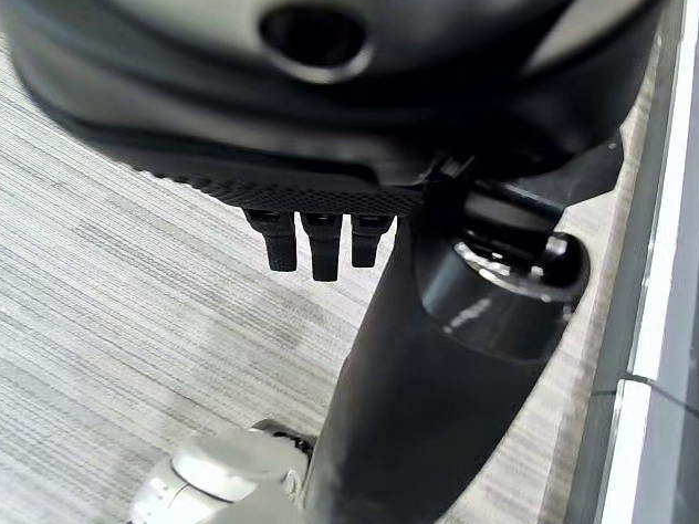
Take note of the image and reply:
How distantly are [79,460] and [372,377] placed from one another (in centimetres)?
62.4

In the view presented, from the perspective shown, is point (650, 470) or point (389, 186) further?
point (650, 470)

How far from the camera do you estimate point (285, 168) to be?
6.3 centimetres

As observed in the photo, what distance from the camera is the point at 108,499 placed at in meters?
0.483

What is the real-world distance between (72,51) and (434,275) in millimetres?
64

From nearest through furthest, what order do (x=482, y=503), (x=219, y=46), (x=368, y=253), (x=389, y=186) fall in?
(x=219, y=46) → (x=389, y=186) → (x=368, y=253) → (x=482, y=503)

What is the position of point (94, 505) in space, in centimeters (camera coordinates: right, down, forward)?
(-35.7, 34.2, 47.8)

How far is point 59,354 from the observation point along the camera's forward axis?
533 mm

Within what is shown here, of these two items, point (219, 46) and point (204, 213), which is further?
point (204, 213)

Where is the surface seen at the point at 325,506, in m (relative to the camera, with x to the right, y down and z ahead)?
(-0.007, 0.073, 0.099)

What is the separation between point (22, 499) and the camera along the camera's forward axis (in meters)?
0.467

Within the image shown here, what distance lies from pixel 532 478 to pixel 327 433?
68.1cm

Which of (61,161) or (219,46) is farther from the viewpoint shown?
(61,161)

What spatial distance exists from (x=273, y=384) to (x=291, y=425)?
7.2 centimetres

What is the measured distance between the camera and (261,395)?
55.8 cm

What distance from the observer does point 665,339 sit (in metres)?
0.545

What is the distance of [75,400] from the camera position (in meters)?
0.517

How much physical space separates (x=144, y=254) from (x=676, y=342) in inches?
36.42

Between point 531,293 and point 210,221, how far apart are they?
2.149 ft

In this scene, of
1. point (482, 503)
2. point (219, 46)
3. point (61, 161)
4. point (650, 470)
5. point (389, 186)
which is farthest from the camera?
point (61, 161)

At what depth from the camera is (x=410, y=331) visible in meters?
0.070

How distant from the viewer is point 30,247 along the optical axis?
0.578 metres

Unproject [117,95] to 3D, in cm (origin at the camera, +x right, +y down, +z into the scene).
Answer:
(-3.3, -2.4, 5.2)
